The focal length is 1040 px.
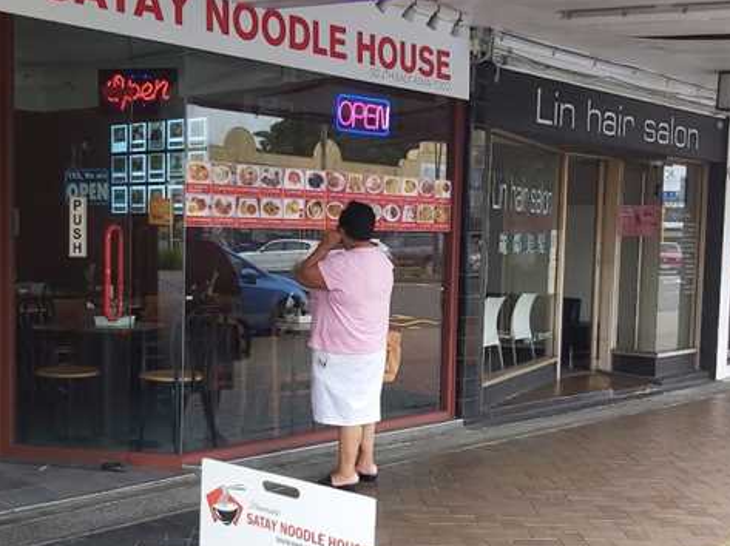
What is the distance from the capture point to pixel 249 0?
236 inches

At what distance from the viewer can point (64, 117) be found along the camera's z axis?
6.65 metres

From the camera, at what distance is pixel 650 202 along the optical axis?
11.8 m

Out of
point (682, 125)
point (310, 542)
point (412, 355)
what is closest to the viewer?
point (310, 542)

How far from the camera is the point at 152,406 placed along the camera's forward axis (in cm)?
676

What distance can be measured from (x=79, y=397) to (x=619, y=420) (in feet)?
16.6

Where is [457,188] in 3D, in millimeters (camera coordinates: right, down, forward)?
(758, -689, 8694)

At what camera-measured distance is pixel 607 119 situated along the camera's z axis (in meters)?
10.3

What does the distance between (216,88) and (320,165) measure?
1076mm

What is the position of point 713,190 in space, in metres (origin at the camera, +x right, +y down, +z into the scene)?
(4.04, -0.95, 12.42)

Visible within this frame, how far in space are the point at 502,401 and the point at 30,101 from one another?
16.3ft

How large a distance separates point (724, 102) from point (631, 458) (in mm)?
4818

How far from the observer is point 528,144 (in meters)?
9.84

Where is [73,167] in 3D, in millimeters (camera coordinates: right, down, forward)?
(-1886, -683, 6673)

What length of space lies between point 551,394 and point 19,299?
18.1 feet

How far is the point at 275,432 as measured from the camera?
24.2 ft

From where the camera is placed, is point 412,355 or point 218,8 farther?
point 412,355

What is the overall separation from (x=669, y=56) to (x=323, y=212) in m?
4.37

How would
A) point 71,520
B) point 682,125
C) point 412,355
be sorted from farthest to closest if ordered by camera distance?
point 682,125
point 412,355
point 71,520

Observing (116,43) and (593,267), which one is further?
(593,267)

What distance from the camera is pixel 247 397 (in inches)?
285

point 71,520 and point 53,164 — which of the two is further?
point 53,164

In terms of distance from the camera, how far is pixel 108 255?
6.61m
